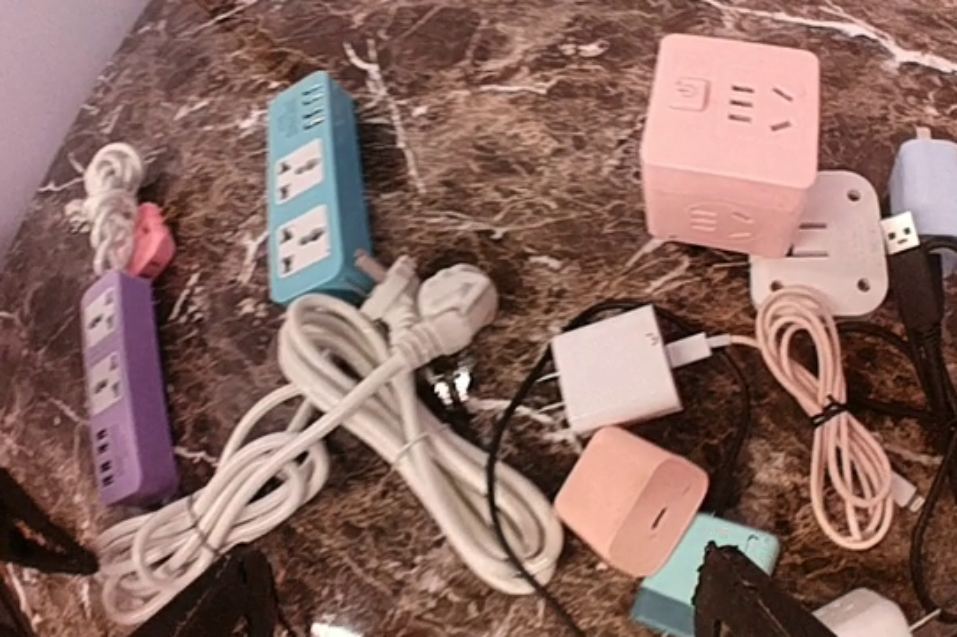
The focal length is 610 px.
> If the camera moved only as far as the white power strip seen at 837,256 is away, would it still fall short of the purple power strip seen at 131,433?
Yes
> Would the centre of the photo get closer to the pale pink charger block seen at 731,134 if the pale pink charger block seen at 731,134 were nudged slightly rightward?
No
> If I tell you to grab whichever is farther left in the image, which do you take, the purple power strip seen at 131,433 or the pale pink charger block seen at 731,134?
The purple power strip
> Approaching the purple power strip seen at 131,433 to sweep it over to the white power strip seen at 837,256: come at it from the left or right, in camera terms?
Left
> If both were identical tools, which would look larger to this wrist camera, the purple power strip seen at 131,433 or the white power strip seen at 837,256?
The white power strip
